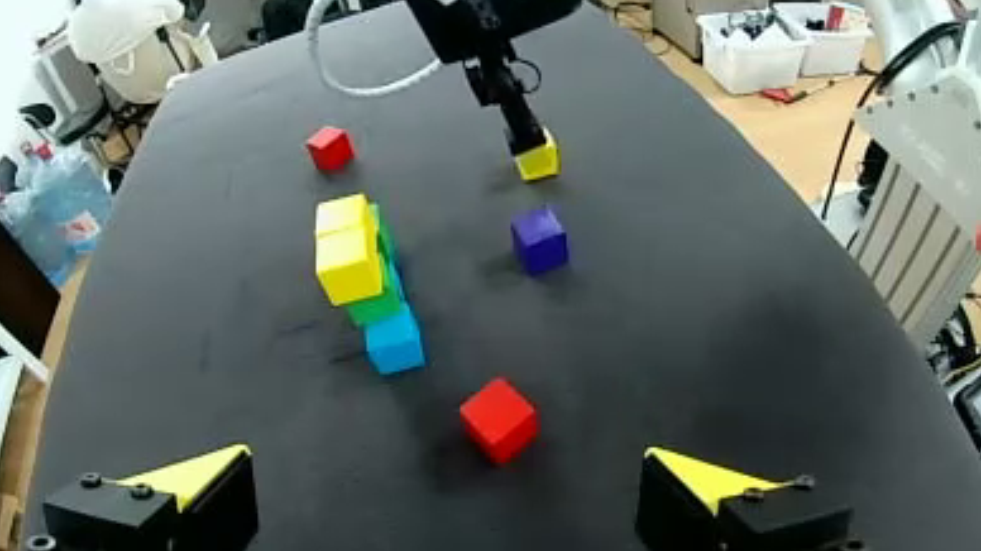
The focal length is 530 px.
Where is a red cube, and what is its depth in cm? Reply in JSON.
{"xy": [501, 420], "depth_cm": 27.2}
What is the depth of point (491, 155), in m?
0.478
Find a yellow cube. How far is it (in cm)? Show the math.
Location: (350, 251)
Opposite edges: (339, 230), (358, 298)
Apparent size = √((358 - 339)² + (298 - 230)²) = 71 px
Actual size ≈ 4.1 cm
Depth = focal length · actual size / apparent size = 530 · 4.1 / 71 = 30.6 cm
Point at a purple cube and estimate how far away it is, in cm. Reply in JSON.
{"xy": [539, 238], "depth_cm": 35.5}
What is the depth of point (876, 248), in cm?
56.2
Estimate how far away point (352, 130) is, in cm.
56.0
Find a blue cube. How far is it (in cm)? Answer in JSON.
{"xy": [395, 350], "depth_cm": 32.5}
